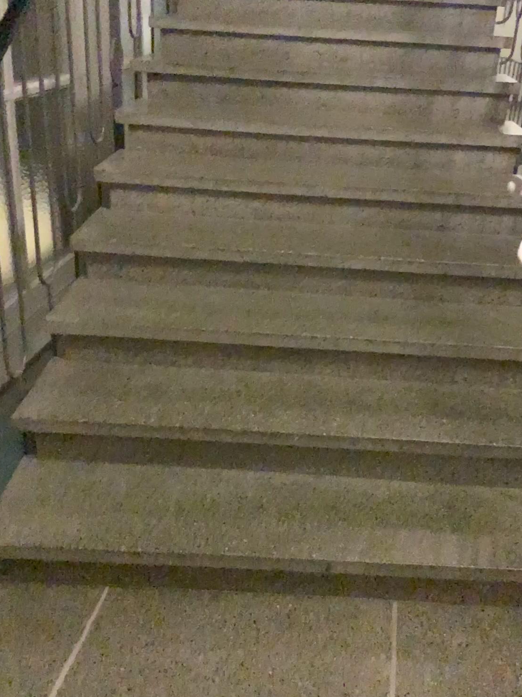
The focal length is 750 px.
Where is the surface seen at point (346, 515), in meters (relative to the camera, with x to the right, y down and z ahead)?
(0.23, 0.44, 2.02)

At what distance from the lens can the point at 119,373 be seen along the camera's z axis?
7.47 feet

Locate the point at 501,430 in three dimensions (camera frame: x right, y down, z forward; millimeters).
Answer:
(693, 235, 2167)

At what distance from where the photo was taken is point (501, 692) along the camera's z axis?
67.4 inches

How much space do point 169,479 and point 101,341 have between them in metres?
0.56

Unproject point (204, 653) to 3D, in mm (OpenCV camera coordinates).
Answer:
(-130, 703, 1777)

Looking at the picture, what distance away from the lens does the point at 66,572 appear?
1.98 m

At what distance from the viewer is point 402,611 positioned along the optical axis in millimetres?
1907

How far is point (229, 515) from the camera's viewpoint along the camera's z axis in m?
2.00

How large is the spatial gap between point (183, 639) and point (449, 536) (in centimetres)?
71

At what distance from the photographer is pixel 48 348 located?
2.41 m

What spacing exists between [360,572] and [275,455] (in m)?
0.45

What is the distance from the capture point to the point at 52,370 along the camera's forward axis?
7.61 ft

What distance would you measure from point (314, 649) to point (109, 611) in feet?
1.67

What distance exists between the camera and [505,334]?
2.34 m

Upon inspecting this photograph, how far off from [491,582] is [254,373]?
2.79 ft

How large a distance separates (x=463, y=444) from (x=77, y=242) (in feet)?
4.69

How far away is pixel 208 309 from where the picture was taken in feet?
7.76
